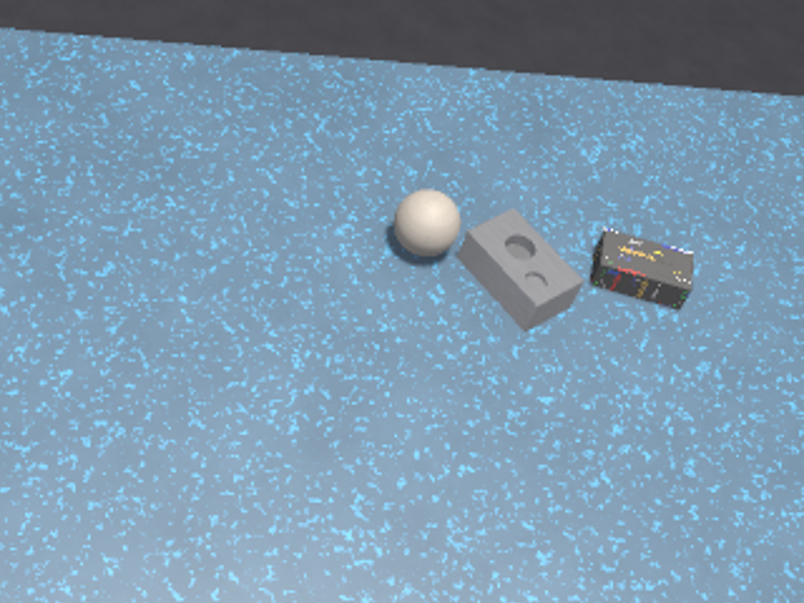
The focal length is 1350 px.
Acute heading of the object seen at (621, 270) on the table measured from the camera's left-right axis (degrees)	11 deg
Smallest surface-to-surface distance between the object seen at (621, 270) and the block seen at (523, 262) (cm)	2.4 centimeters
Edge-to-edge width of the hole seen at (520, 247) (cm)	2.0 centimeters
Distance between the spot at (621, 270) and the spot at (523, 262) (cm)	6.8 centimeters
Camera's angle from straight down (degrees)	40 deg
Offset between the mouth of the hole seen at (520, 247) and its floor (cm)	0.9 centimeters
